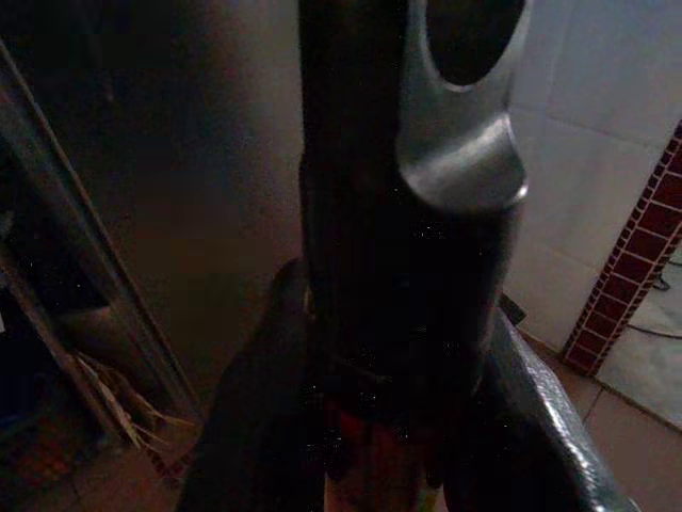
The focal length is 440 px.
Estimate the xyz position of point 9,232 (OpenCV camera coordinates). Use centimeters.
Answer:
(-42.1, -3.3, 53.9)

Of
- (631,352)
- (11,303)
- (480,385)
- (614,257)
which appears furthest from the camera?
(631,352)

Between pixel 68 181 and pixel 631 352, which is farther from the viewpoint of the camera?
pixel 631 352

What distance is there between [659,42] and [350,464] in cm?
64.3

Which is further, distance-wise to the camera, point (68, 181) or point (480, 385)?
point (68, 181)

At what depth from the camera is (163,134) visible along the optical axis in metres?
0.343

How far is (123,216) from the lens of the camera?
1.158ft

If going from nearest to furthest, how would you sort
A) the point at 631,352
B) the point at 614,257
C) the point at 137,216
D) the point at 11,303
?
the point at 137,216 → the point at 11,303 → the point at 614,257 → the point at 631,352

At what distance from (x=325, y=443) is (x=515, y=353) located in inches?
1.25

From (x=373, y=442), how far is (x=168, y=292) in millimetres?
397

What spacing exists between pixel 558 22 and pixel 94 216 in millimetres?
599

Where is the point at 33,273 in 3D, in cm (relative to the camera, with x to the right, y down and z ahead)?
(-42.3, 2.0, 58.3)

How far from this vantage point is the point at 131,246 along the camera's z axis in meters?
0.371

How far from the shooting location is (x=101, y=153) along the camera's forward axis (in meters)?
0.318

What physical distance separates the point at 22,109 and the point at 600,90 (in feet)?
2.098

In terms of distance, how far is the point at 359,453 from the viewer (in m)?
0.065

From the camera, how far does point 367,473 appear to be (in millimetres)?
67

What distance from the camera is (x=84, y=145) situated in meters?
0.308

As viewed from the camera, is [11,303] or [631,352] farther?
[631,352]

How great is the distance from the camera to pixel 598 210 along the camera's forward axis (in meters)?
0.671

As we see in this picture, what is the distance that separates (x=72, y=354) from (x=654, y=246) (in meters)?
0.873

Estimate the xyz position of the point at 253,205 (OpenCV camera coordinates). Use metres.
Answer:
(-0.094, -0.053, 0.440)

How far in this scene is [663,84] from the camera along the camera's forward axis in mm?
528
